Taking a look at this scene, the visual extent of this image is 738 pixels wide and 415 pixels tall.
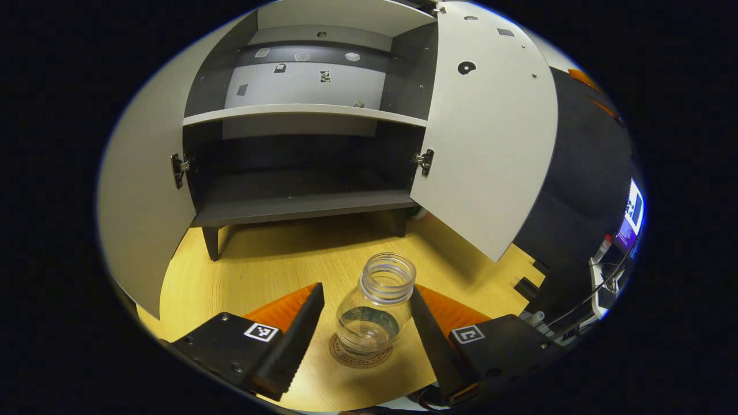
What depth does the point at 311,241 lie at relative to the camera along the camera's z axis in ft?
1.290

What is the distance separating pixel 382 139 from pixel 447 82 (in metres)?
0.272

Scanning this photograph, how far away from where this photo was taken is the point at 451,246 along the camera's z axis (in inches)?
17.32

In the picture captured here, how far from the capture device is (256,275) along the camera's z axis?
28.0cm

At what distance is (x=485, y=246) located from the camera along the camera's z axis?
24.1 cm

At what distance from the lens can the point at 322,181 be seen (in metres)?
0.412

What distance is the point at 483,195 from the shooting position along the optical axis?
9.48 inches

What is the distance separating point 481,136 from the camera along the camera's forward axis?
0.226 meters

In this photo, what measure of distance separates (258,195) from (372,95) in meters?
0.467

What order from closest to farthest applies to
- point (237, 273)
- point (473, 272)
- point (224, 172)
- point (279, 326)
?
point (279, 326)
point (237, 273)
point (473, 272)
point (224, 172)

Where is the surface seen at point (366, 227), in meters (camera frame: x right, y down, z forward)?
(-0.006, 0.052, 0.469)

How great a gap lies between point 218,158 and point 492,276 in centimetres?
82.0

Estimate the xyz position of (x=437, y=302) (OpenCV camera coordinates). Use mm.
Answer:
(50, 76, 111)

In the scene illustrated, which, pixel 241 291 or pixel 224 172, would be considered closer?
pixel 241 291

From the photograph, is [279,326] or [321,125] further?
[321,125]

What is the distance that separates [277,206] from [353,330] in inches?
10.26

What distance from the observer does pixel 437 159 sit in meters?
0.317
